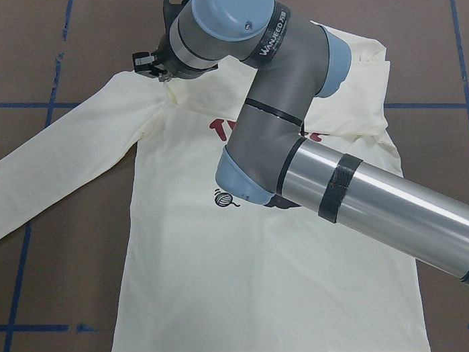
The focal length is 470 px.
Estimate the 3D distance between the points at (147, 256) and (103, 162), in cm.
19.4
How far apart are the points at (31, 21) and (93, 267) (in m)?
0.54
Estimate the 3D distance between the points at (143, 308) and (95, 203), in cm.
20.4
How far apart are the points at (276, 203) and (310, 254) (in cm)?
10.6
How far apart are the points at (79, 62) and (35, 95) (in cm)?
10.3
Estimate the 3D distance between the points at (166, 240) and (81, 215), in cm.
15.9
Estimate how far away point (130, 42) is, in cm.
94.4
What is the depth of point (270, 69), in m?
0.53
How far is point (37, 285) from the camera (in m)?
0.78
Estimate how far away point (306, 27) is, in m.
0.53
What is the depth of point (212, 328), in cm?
75.7
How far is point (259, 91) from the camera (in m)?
0.53
